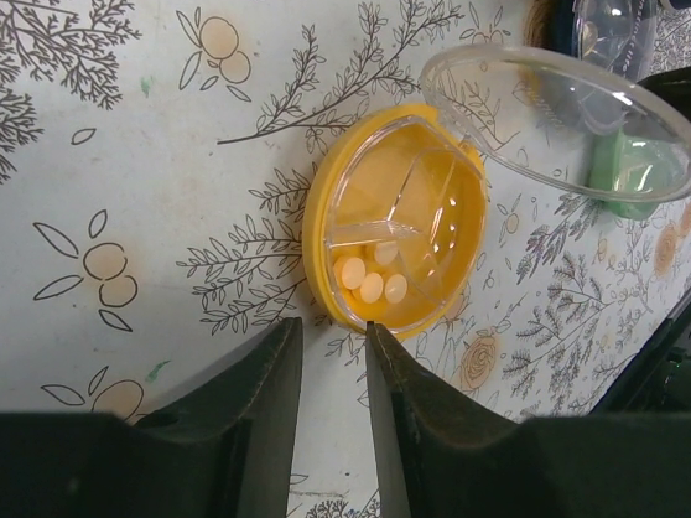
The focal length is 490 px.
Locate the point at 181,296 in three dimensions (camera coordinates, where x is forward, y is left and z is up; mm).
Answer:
(126, 43, -10)

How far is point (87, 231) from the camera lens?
4.29 inches

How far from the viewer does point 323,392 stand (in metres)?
0.165

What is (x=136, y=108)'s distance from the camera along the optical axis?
111mm

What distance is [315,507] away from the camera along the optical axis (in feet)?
0.567

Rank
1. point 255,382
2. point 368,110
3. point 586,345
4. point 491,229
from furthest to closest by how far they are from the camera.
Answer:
point 586,345
point 491,229
point 368,110
point 255,382

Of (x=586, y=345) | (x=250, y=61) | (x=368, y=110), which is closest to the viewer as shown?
(x=250, y=61)

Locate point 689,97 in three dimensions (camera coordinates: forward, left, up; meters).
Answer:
(0.104, -0.073, 0.034)

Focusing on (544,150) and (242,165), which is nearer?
(242,165)

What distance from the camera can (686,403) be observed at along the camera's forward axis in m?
0.362

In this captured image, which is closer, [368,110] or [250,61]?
[250,61]

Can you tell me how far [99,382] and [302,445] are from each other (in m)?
0.073

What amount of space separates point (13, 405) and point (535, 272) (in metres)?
0.216

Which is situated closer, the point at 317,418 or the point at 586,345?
the point at 317,418

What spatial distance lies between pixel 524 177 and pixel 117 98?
170mm

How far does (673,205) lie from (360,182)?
0.300 m

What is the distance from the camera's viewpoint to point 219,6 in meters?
0.119

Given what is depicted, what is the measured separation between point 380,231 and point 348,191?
1.8 centimetres

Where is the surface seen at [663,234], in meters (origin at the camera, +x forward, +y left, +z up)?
(0.343, -0.224, 0.017)

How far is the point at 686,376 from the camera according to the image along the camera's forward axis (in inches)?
14.64

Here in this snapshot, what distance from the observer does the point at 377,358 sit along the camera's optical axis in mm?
110

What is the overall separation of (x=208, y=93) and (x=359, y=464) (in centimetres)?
14.1

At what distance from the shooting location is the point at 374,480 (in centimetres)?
19.1
